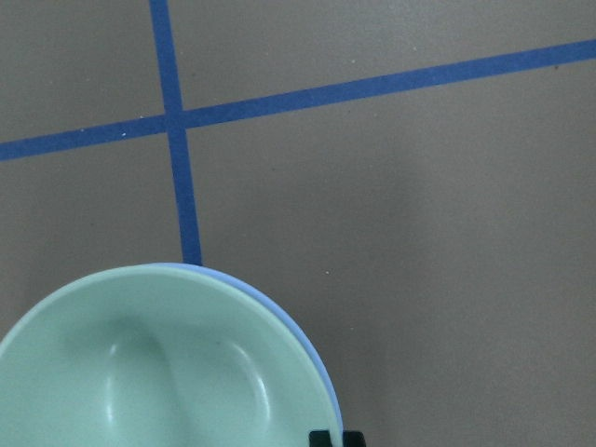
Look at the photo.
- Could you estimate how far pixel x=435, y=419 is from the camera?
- 8.3 inches
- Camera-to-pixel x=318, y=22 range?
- 9.0 inches
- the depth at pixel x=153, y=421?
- 8.0 inches
